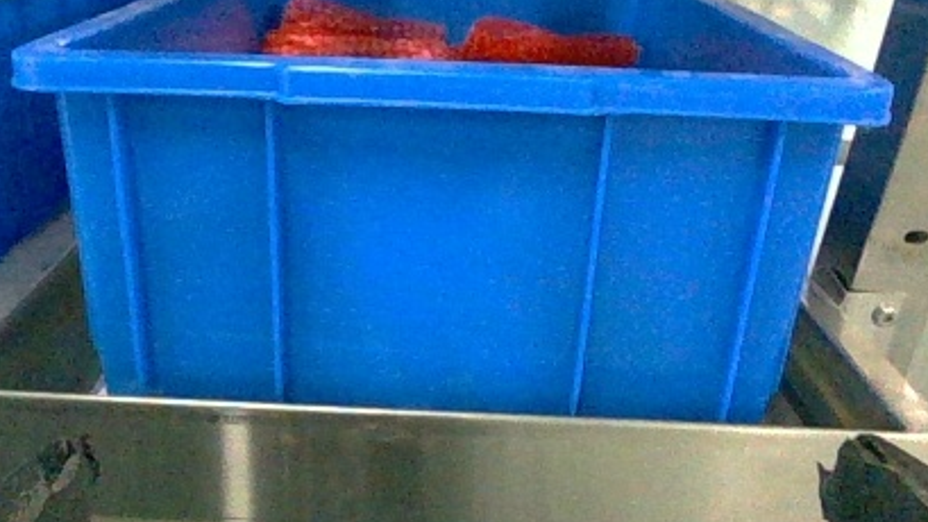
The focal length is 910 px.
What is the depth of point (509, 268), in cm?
39.2
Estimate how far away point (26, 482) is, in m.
0.089
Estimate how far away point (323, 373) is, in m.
0.425
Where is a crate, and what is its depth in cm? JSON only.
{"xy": [448, 196], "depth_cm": 37.9}
